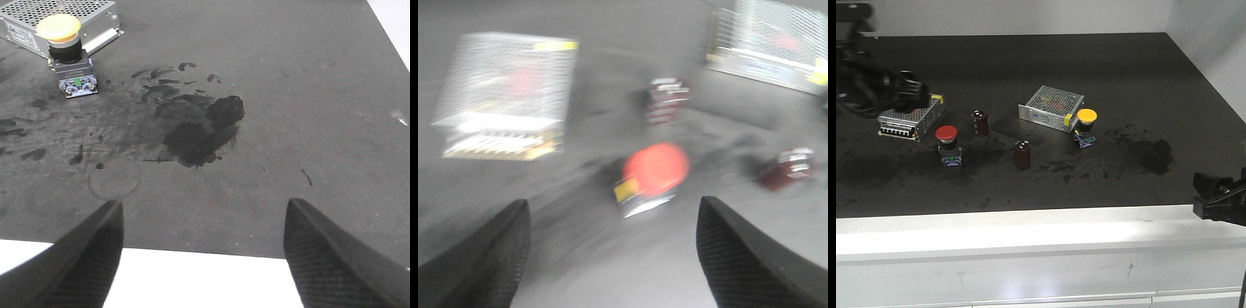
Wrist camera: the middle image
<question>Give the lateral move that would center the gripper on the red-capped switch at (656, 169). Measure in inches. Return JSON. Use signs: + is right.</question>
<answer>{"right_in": 1.3}</answer>
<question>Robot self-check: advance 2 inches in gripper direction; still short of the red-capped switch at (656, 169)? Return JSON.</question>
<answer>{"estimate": true}</answer>
